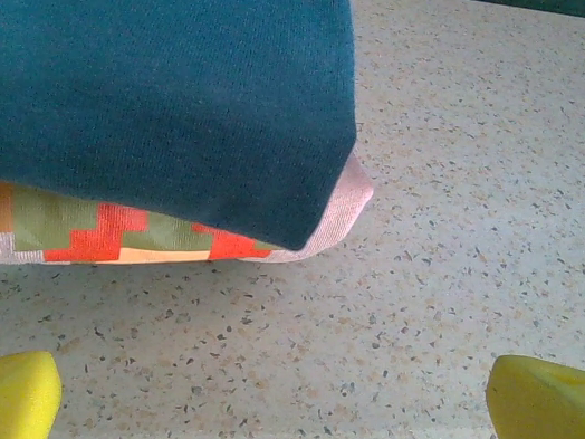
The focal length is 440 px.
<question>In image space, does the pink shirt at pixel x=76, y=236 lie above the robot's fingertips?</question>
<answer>Yes</answer>
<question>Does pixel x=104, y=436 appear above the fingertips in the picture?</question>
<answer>No</answer>
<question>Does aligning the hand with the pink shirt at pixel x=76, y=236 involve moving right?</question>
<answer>No</answer>
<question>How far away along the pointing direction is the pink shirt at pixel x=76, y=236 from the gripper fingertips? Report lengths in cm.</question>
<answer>3.6 centimeters</answer>
